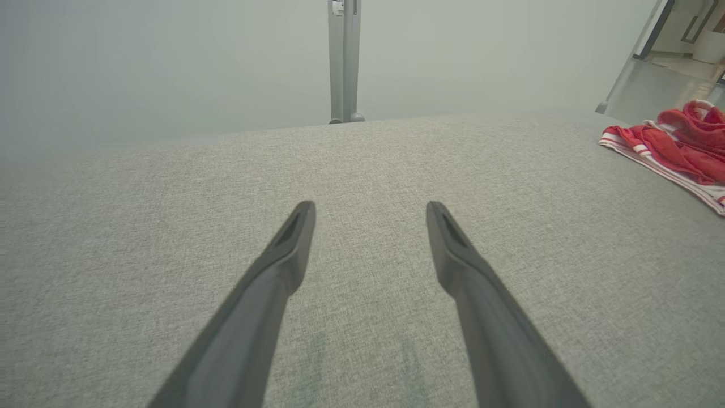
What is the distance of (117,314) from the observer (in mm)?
151

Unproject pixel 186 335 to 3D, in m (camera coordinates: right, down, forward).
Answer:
(-0.097, 0.077, 0.146)

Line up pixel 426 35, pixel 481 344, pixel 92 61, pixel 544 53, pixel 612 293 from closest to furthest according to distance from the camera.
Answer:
1. pixel 481 344
2. pixel 612 293
3. pixel 92 61
4. pixel 426 35
5. pixel 544 53

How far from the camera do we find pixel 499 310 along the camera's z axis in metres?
0.063

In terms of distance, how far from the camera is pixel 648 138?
33.1cm

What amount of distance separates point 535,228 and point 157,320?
10.72 inches

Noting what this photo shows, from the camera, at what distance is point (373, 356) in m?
0.144

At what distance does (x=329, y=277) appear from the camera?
0.584 feet

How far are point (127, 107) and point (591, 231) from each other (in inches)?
30.52

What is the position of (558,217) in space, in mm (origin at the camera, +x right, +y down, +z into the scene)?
(170, 20, 237)

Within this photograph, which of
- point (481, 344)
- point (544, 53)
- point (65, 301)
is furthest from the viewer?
point (544, 53)

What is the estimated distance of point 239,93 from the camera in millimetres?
601

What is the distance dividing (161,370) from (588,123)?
604 mm

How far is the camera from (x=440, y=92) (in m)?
0.771

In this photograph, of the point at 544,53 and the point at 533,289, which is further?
the point at 544,53

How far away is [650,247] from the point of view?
0.722ft

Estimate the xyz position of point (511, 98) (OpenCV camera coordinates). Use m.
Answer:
(0.465, -0.301, 0.856)

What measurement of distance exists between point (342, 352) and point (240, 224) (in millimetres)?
122

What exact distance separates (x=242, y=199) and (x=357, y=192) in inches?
3.87

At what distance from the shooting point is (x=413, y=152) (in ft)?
1.027

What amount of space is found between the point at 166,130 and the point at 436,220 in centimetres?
69.6

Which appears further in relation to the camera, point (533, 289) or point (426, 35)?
point (426, 35)

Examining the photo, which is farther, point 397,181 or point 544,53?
point 544,53
